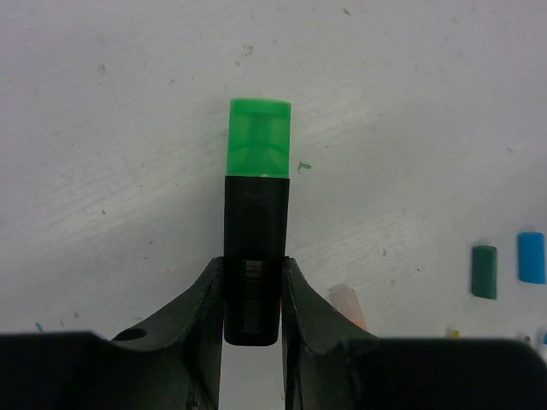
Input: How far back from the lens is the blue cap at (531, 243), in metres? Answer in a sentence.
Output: The camera is separated from the blue cap at (531, 243) by 0.200 m.
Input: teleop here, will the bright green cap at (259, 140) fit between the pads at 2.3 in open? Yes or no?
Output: Yes.
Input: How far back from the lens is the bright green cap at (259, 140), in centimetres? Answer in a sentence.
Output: Along the camera's viewing axis, the bright green cap at (259, 140) is 13.2 cm out.
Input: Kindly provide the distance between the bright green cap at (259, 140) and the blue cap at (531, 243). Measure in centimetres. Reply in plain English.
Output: Straight-line distance, the bright green cap at (259, 140) to the blue cap at (531, 243): 18.1 cm.
